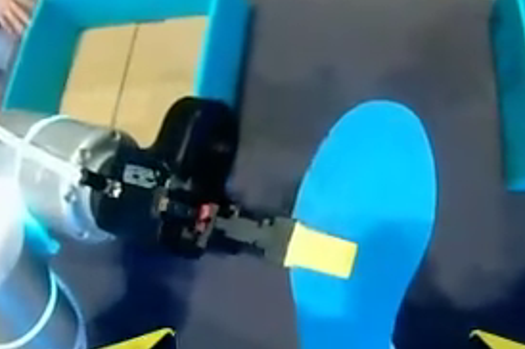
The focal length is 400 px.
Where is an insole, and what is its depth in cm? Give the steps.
Location: (366, 190)
Opposite edges: (294, 269), (406, 295)
Apparent span = sqrt((406 - 294)^2 + (295 - 269)^2) = 115 px
Actual span: about 7.1 cm
Distance from the camera = focal length * actual span / apparent span = 400 * 7.1 / 115 = 24.7 cm
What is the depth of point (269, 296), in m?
0.544
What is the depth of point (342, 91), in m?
0.590
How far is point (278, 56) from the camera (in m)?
0.610
